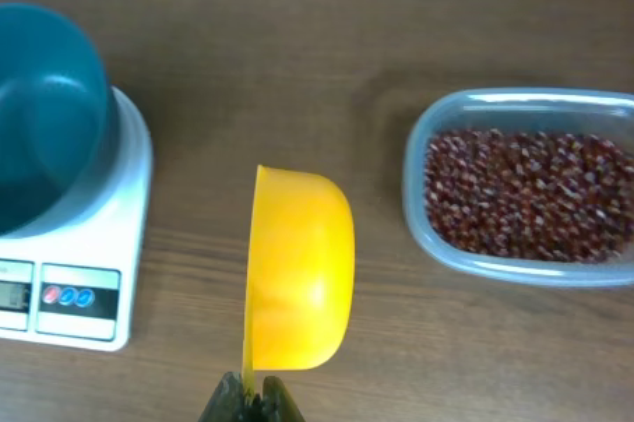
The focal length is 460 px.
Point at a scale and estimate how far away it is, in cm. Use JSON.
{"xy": [43, 287], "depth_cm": 35.9}
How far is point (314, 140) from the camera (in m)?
0.38
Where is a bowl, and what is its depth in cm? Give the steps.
Pixel: (620, 118)
Edges: (550, 90), (550, 285)
Apparent size = 285 - 90 = 195 px
True size ~ 12.3 cm
Distance = focal length * true size / apparent size = 460 * 12.3 / 195 = 29.0 cm
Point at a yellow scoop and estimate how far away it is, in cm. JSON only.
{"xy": [300, 264], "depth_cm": 10.2}
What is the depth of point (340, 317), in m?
0.11
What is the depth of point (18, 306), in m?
0.36
